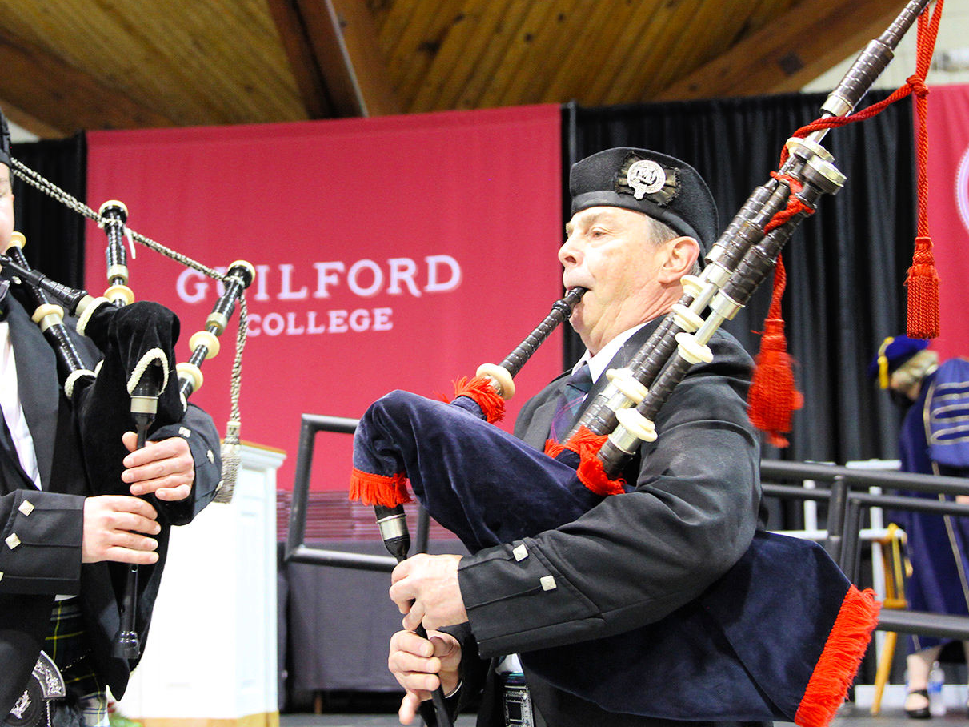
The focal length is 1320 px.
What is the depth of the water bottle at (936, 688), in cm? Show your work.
Endpoints: (936, 662), (938, 716)
True size ≈ 21.0 cm
Size in pixels = √((938 - 936)² + (716 - 662)²) = 54 px
Depth = focal length × true size / size in pixels = 1320 × 21.0 / 54 = 513.3 cm
